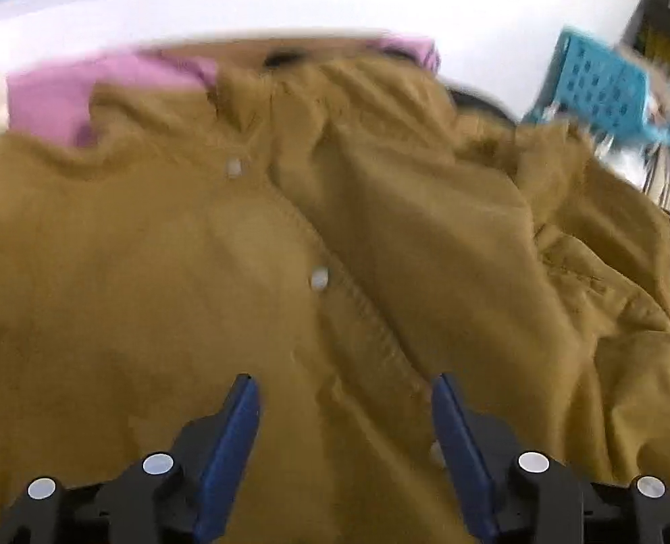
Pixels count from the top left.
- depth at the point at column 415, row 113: 38.0 centimetres
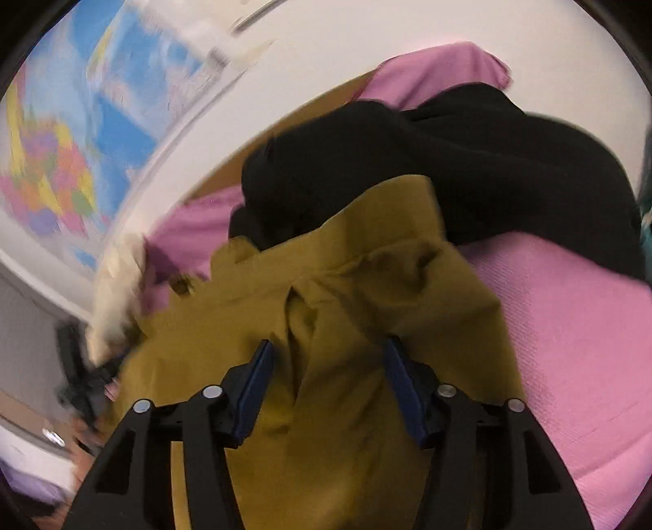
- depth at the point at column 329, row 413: 10.5 centimetres
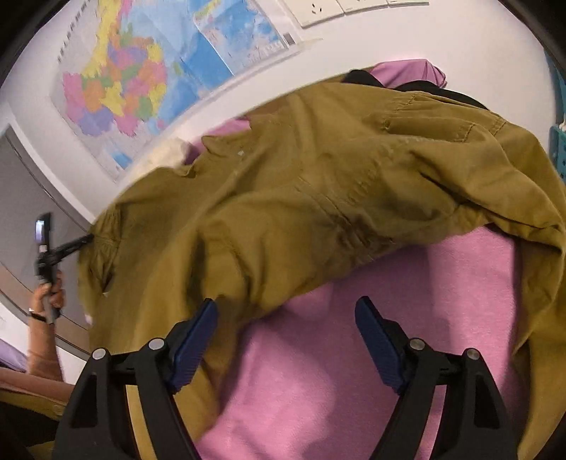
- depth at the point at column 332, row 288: 14.8 centimetres
